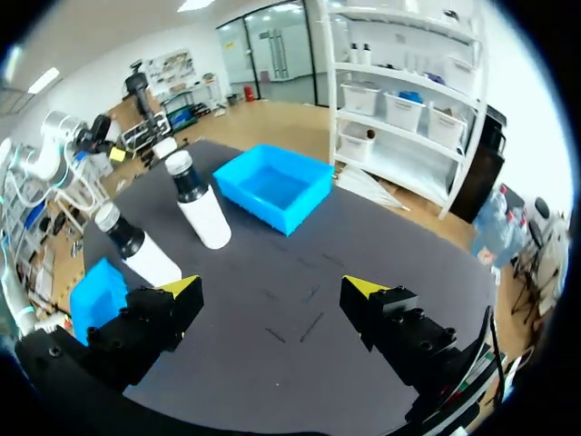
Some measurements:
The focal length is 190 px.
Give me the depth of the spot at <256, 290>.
304 mm

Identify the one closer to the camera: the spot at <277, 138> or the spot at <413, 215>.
the spot at <413, 215>

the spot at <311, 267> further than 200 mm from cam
yes

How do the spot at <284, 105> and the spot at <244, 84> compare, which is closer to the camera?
the spot at <284, 105>

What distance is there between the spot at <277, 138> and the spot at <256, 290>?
2346 mm

